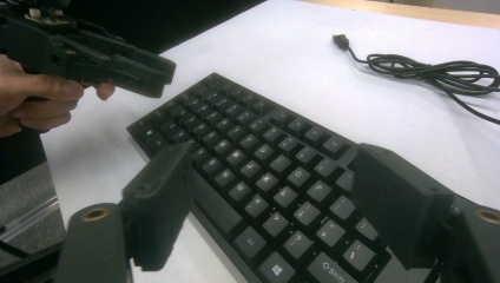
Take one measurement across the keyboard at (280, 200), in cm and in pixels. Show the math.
True size ≈ 12.5 cm
Edge pixels: (221, 247), (352, 143)
Apparent size = √((352 − 221)² + (247 − 143)²) = 167 px
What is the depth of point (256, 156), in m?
0.21
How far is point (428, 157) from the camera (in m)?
0.20
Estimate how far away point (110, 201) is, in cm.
23.4
